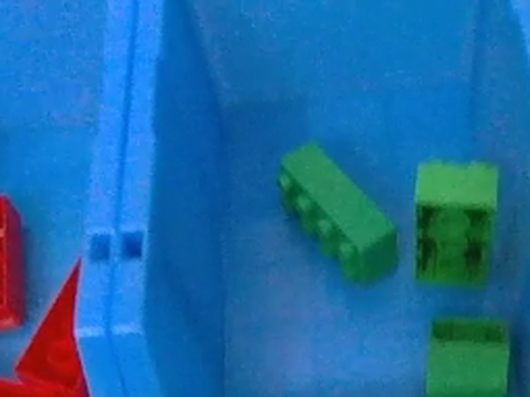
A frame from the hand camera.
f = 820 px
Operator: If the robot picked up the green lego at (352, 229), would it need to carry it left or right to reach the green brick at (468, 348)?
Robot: right
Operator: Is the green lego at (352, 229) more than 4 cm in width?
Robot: no
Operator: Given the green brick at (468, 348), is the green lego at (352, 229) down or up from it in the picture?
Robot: up
